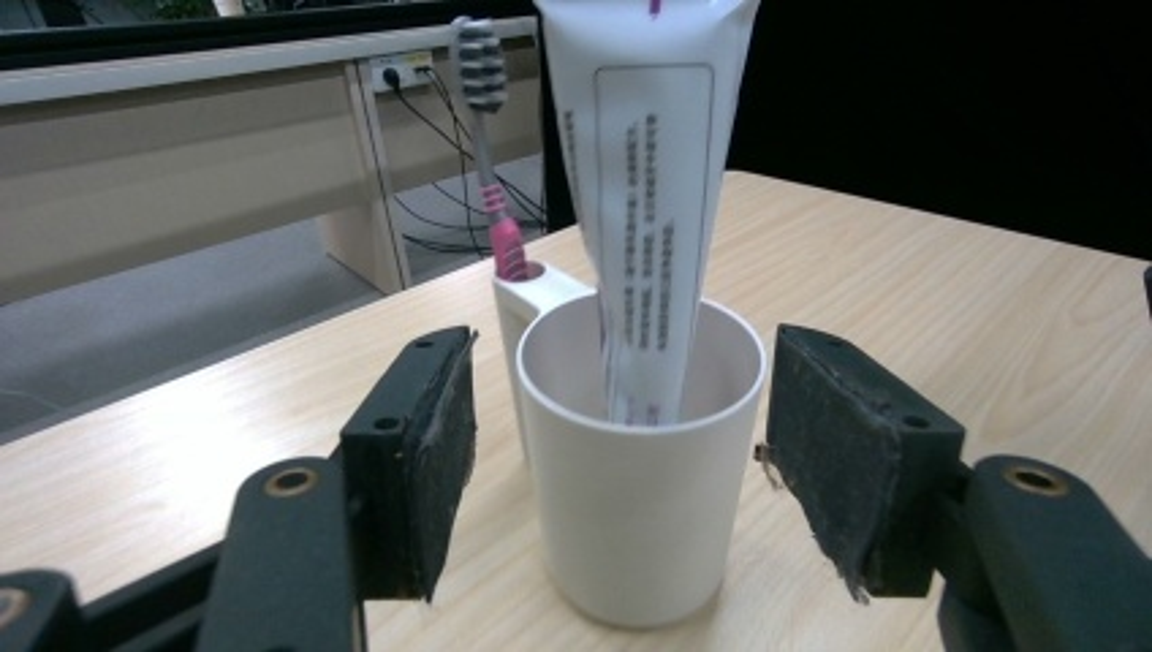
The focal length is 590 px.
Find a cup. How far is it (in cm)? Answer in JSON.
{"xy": [637, 482], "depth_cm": 16.3}
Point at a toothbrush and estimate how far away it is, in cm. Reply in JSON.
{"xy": [476, 55], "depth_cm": 18.3}
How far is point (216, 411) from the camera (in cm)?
30.8
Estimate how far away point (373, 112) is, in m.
1.189
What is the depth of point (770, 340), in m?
0.353
